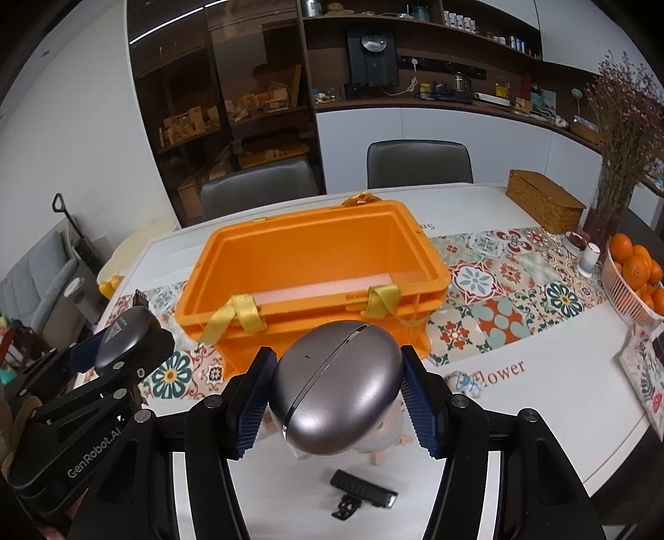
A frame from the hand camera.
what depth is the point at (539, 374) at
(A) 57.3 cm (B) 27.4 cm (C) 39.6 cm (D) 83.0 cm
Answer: B
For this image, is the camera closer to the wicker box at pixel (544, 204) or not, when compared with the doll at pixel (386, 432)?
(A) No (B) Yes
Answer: A
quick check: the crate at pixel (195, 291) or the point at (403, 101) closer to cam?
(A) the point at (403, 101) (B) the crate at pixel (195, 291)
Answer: B
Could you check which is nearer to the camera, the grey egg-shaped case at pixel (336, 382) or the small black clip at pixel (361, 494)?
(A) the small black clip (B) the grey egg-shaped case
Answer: B
